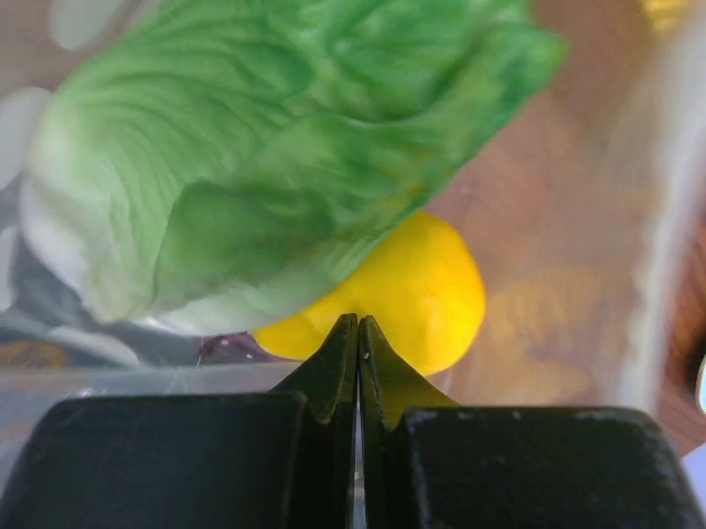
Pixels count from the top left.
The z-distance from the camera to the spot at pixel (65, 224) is 5.0 in.
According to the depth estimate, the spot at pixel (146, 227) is 4.6 in from the camera.
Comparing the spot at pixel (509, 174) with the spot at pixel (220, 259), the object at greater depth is the spot at pixel (509, 174).
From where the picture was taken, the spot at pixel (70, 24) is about 8.7 in away.
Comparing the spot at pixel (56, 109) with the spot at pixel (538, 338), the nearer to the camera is the spot at pixel (56, 109).
